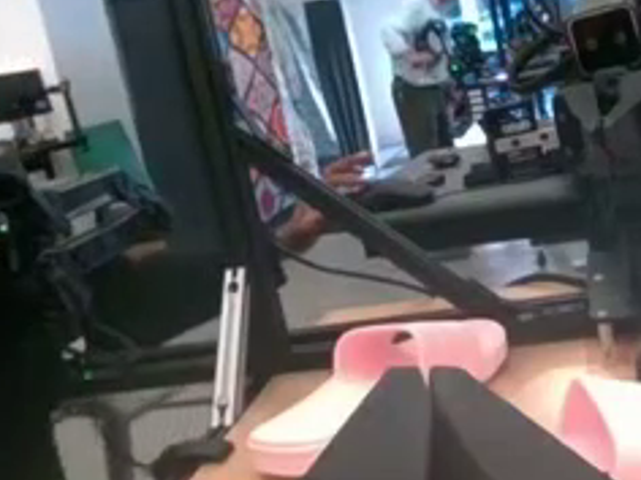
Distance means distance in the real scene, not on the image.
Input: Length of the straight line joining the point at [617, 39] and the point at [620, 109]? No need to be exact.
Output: 6 cm
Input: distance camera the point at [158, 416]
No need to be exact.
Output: 79 cm
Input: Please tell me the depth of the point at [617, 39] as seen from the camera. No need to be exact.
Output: 59 cm
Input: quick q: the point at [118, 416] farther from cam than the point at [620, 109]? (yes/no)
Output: Yes
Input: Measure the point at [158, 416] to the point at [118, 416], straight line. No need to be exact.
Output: 5 cm
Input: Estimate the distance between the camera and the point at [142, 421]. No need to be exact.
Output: 79 cm
